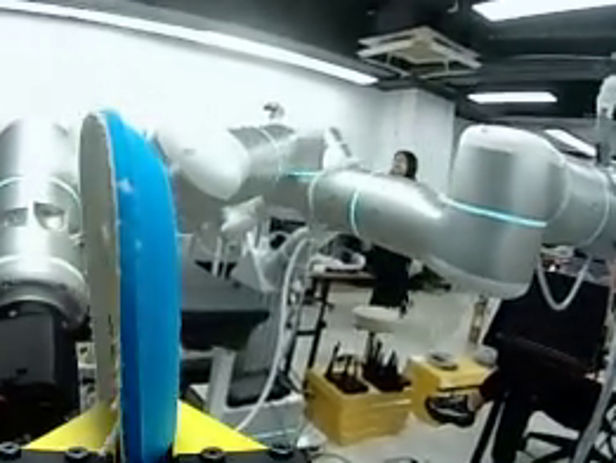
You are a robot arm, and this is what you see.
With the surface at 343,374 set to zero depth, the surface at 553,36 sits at 2.10m.
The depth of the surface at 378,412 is 2.37m.
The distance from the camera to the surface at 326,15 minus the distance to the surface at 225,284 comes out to 3.53m.
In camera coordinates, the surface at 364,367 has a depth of 2.58m.
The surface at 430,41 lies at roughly 4.76m from the camera.
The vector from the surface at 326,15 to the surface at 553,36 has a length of 2.57m.
